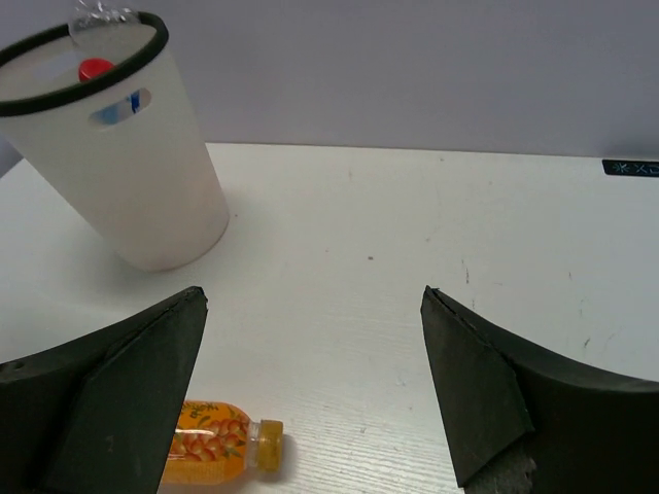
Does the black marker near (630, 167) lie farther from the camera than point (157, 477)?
yes
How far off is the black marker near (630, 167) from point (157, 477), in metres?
0.625 m
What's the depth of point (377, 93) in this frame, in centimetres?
55.7 cm
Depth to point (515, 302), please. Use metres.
0.416 m
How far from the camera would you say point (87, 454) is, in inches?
3.1 in
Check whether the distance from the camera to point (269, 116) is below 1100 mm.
yes
